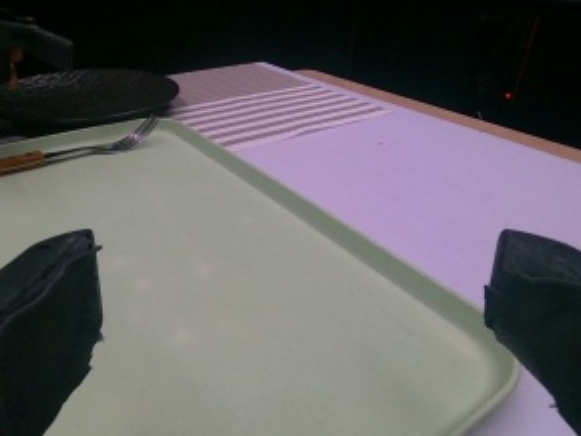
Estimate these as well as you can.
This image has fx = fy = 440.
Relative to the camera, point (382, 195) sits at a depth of 332 millimeters.
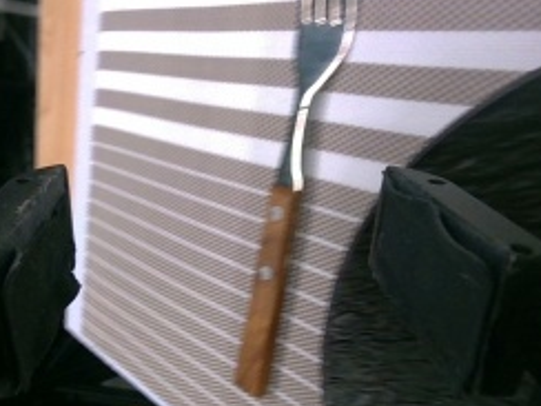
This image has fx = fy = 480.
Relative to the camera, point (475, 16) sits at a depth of 162 millimeters.
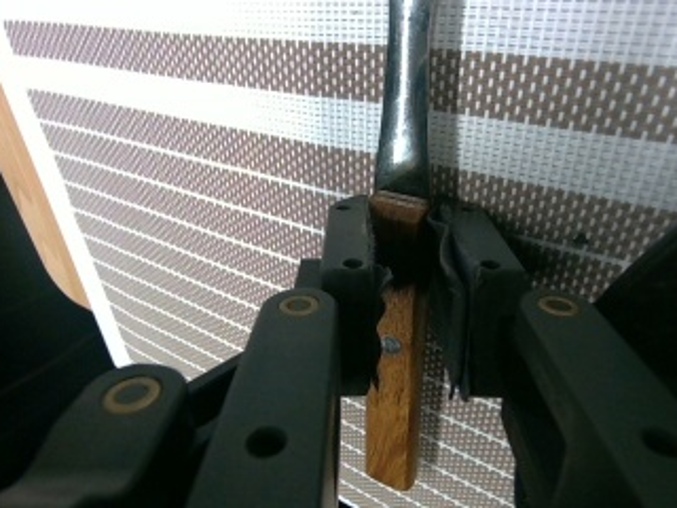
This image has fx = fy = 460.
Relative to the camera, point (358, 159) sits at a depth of 109 millimeters.
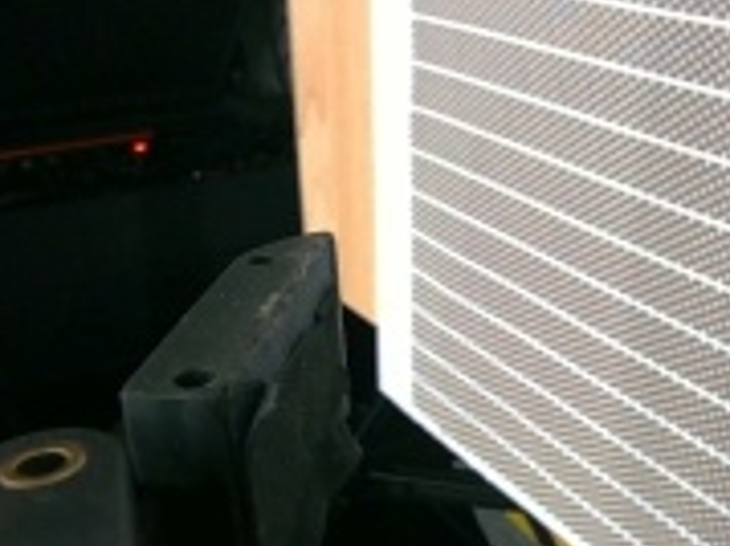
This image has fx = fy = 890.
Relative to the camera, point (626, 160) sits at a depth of 195 millimeters.
